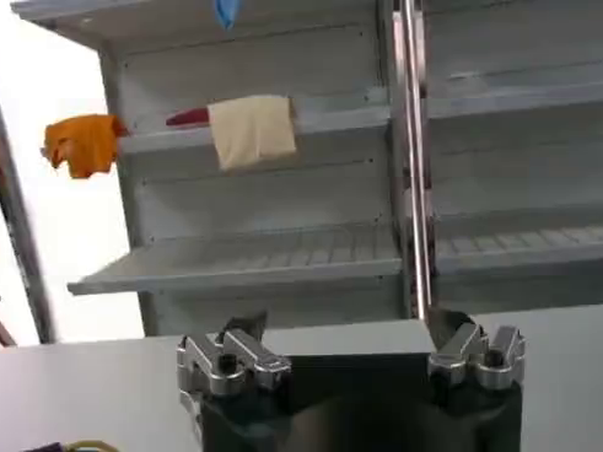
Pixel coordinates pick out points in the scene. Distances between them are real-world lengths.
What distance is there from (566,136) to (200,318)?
1.38 metres

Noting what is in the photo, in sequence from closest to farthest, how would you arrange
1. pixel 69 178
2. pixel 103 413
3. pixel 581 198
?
pixel 103 413 < pixel 581 198 < pixel 69 178

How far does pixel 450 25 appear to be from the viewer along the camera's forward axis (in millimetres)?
1225

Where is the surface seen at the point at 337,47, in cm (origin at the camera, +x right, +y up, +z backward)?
(11.5, 56.4, -128.8)

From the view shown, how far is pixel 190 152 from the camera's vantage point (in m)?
1.41

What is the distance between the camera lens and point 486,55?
1228 millimetres

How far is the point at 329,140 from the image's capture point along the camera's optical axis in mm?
1328

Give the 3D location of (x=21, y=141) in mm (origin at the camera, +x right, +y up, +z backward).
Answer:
(-1169, 351, -1808)

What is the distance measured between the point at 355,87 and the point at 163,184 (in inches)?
28.64

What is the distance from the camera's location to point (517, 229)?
1106 mm

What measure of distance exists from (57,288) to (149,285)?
106.6 cm

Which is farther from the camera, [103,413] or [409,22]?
[409,22]

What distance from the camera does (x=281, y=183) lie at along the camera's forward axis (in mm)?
1383

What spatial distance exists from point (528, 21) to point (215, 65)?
99.1 cm

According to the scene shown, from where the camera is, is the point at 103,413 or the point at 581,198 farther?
the point at 581,198

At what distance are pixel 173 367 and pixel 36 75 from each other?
1.70 meters

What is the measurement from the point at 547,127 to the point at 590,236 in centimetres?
41.7

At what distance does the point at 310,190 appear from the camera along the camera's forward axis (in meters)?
1.38

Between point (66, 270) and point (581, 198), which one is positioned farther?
point (66, 270)

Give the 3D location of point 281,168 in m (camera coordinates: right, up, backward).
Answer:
(-0.062, 0.189, -1.372)

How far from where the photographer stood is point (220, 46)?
53.03 inches

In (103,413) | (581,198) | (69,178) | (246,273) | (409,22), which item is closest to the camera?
(103,413)

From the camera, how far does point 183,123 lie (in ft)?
3.74
